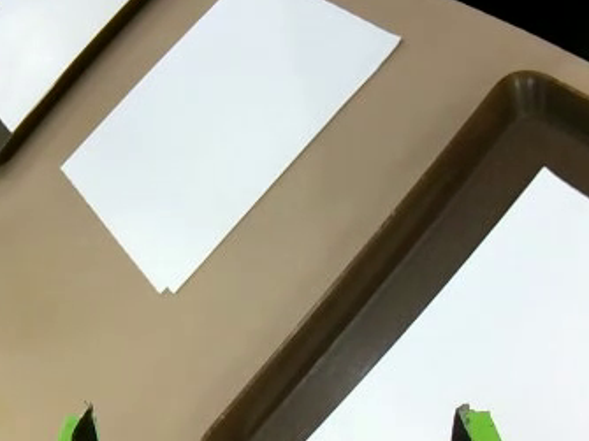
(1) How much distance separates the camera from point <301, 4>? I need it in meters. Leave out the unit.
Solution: 0.602
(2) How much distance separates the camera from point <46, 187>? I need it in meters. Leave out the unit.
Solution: 0.637
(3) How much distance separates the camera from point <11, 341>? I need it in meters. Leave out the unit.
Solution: 0.571
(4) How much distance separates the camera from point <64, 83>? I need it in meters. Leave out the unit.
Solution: 0.671
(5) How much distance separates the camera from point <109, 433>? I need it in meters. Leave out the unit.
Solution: 0.489
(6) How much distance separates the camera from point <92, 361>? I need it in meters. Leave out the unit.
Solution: 0.526
